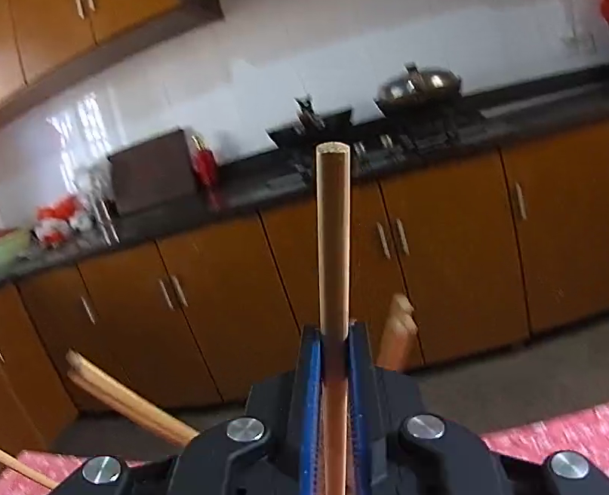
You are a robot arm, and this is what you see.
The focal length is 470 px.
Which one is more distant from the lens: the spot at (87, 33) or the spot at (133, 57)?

spot at (133, 57)

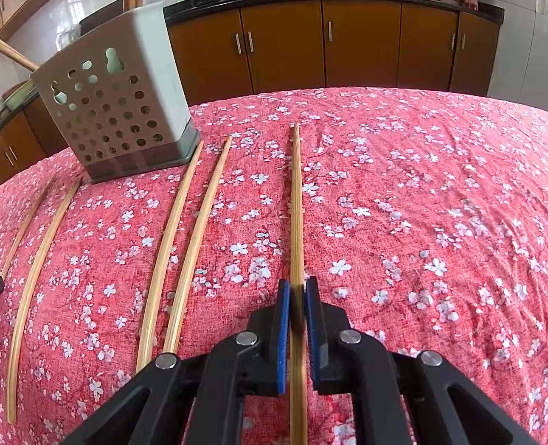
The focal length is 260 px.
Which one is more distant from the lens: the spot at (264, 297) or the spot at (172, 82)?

spot at (172, 82)

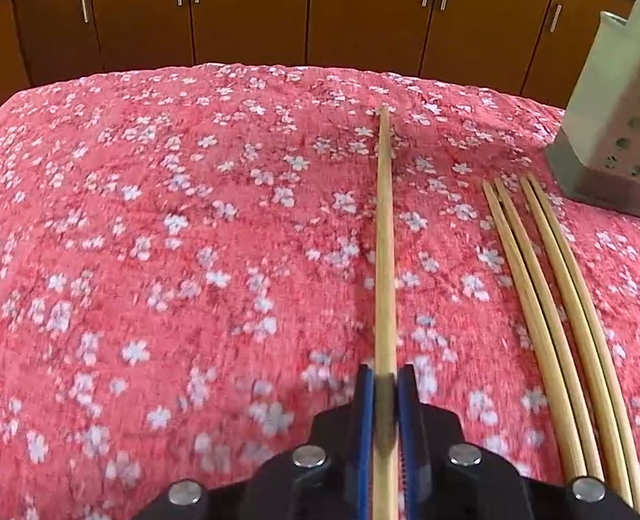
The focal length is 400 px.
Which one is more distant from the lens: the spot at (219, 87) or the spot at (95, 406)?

spot at (219, 87)

